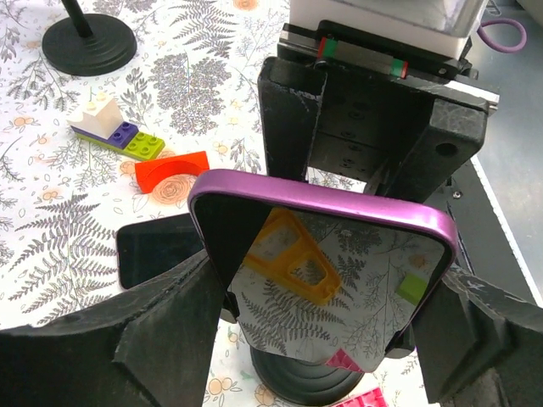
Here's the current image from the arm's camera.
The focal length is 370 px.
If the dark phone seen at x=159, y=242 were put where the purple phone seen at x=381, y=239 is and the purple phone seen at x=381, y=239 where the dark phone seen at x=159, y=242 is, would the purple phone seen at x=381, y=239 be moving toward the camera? No.
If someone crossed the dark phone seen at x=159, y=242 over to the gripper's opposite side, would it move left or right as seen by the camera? Right.
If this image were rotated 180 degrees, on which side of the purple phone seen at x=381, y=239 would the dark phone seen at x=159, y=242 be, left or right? Right.
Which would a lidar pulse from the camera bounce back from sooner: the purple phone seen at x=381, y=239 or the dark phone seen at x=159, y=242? The purple phone.
